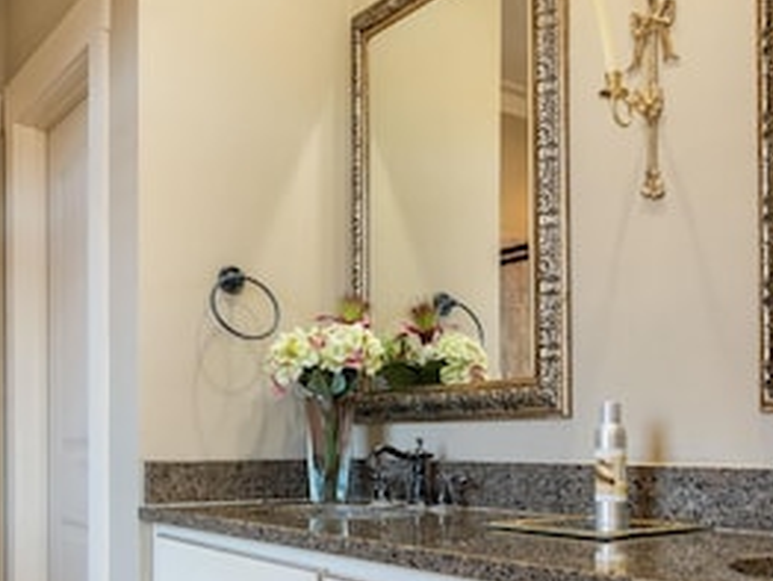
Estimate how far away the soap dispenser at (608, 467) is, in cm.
150.7
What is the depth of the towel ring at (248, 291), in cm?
215.6
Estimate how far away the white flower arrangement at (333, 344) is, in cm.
204.3
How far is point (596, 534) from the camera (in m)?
1.51
